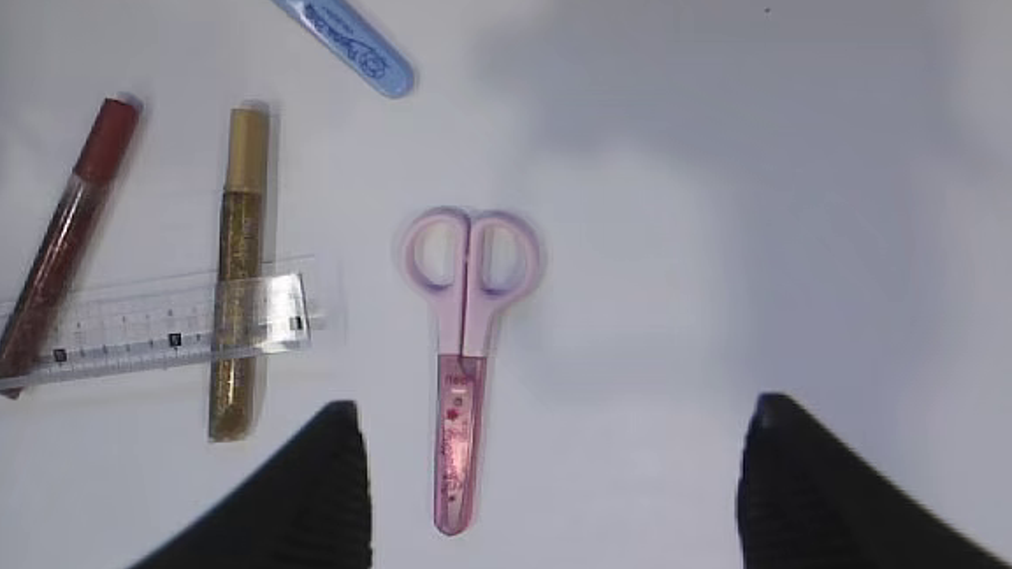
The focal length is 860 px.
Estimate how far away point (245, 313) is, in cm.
33.2
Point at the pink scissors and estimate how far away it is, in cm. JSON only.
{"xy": [462, 362], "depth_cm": 32.8}
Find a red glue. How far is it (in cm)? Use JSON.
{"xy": [71, 229], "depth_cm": 34.7}
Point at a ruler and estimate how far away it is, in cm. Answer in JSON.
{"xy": [151, 324], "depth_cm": 34.3}
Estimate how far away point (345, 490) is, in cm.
10.5
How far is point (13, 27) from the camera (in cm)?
36.0
